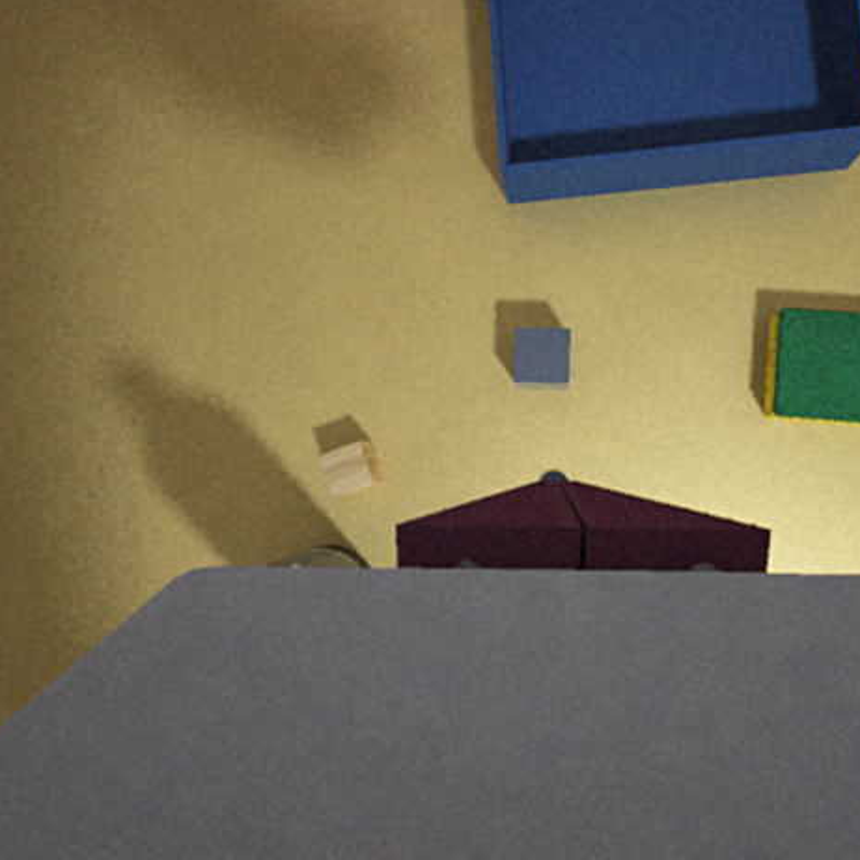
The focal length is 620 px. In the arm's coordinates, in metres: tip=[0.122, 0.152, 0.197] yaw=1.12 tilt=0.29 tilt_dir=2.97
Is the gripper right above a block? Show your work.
Block: at (541, 359)
Going straight down, the gripper lands at: (565, 471)
Gap right in the image ≈ -0.015 m
Gap up in the image ≈ 0.070 m
Image right, in the arm's axes = (cos(yaw), sin(yaw)) = (cos(1.12), sin(1.12)) = (0.436, 0.900)
Image up, in the arm's axes = (-sin(yaw), cos(yaw)) = (-0.900, 0.436)
Move = gap right × image right + gap up × image up = -0.015 × (0.436, 0.900) + 0.070 × (-0.900, 0.436) = (-0.070, 0.017) m
Target = tip + move = (0.122, 0.152) + (-0.070, 0.017) = (0.052, 0.169) m
Length of the move = √((-0.070)² + 0.017²) = 0.072 m
Lined up (within 0.02 m)? 0.072 ≥ 0.02, so no
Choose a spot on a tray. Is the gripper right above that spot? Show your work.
Tray: at (678, 75)
Going straight down, the gripper lands at: (565, 471)
Gap right in the image ≈ 0.075 m
Gap up in the image ≈ 0.267 m
Image right, in the arm's axes = (cos(yaw), sin(yaw)) = (cos(1.12), sin(1.12)) = (0.436, 0.900)
Image up, in the arm's axes = (-sin(yaw), cos(yaw)) = (-0.900, 0.436)
Move = gap right × image right + gap up × image up = 0.075 × (0.436, 0.900) + 0.267 × (-0.900, 0.436) = (-0.208, 0.184) m
Target = tip + move = (0.122, 0.152) + (-0.208, 0.184) = (-0.086, 0.336) m
Length of the move = √((-0.208)² + 0.184²) = 0.278 m
Lined up (within 0.02 m)? 0.278 ≥ 0.02, so no
